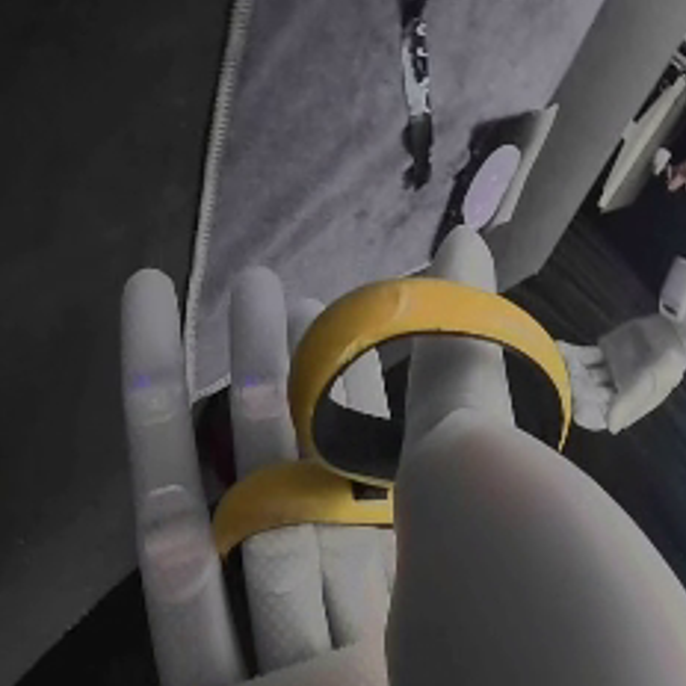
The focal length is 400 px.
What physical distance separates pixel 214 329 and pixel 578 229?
2562 millimetres

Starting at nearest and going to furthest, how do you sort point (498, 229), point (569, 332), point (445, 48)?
1. point (445, 48)
2. point (498, 229)
3. point (569, 332)

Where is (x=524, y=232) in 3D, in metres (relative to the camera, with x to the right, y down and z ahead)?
(0.259, -0.140, 0.543)

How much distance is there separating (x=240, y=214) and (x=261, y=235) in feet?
0.06

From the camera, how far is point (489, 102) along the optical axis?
27.6 centimetres

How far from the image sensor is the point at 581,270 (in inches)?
72.29

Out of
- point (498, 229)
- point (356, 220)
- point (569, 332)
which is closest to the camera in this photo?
point (356, 220)

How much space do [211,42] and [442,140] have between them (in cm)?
17.9

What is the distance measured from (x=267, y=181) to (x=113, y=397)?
114mm

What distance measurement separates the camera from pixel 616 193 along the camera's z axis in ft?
4.39

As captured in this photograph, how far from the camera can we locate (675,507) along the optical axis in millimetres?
1005

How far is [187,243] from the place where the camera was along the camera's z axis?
0.18 metres

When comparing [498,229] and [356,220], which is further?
[498,229]

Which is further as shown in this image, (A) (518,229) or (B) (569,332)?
(B) (569,332)

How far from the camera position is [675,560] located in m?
0.85

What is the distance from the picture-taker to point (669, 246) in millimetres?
1906

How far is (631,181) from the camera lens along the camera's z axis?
1366 millimetres

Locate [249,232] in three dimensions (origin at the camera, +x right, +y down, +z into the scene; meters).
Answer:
(-0.048, -0.045, 0.204)

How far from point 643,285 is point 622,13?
2.44 meters

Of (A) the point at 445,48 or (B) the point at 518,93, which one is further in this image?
(B) the point at 518,93

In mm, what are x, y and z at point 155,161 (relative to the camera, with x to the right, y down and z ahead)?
(-76, -58, 151)

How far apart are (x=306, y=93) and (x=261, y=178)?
37 mm

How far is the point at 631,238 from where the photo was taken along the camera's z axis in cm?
208.3
